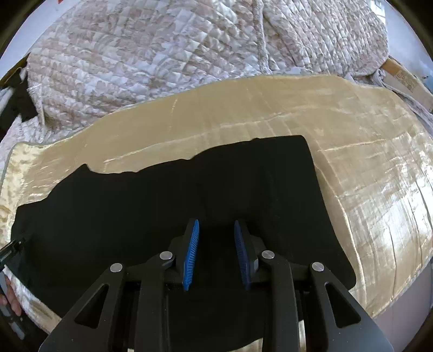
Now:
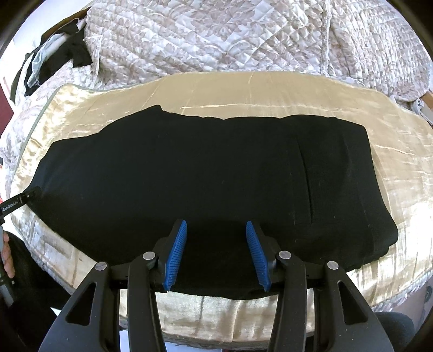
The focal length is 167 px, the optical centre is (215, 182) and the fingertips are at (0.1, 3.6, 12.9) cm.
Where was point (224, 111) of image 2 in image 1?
[140, 159]
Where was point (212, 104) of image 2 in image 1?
[131, 151]
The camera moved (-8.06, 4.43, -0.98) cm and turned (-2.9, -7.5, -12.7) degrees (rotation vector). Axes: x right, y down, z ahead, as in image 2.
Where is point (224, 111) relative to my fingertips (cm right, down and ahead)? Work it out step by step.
Same point in image 1: (140, 159)
Lens distortion: too large to triangulate
Estimated depth ≈ 23.5 cm
Right of the camera ≈ 1.4 cm
Down from the camera ≈ -10.6 cm
From the fingertips = (right, down, depth) - fingertips = (1.4, -10.6, 23.5) - (0.1, 3.6, 12.9) = (1.3, -14.2, 10.6) cm
If I closed now, would that point be between the fingertips? no
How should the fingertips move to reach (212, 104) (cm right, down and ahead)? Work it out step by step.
Same point in image 1: (131, 151)
Lens distortion: too large to triangulate
Estimated depth ≈ 25.2 cm
Right of the camera ≈ -0.4 cm
Down from the camera ≈ -12.7 cm
From the fingertips = (right, down, depth) - fingertips = (-0.4, -12.7, 25.2) - (0.1, 3.6, 12.9) = (-0.5, -16.3, 12.3) cm
If I closed now, would that point be between the fingertips? no
